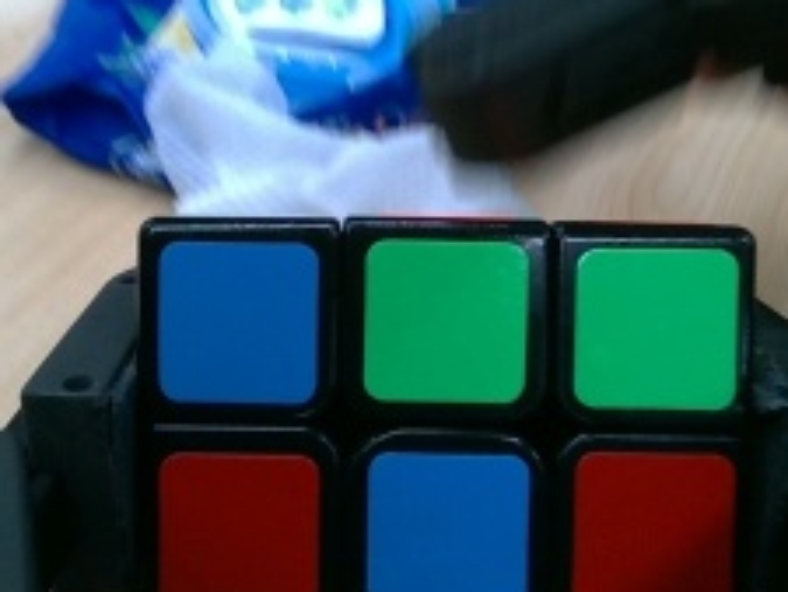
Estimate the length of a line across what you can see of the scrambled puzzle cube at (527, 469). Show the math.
Real span ≈ 5.7 cm
Edges: (138, 469), (737, 469)
Span in the image = 737 − 138 = 599 px
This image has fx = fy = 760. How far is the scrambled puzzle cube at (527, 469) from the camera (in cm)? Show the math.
Distance from the camera = focal length × real span ÷ span in the image = 760 × 5.7 ÷ 599 = 7.2 cm
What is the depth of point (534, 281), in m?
0.073
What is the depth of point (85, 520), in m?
0.075
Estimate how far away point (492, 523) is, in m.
0.068
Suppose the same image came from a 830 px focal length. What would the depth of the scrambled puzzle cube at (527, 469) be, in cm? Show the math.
Distance from the camera = focal length × real span ÷ span in the image = 830 × 5.7 ÷ 599 = 7.9 cm
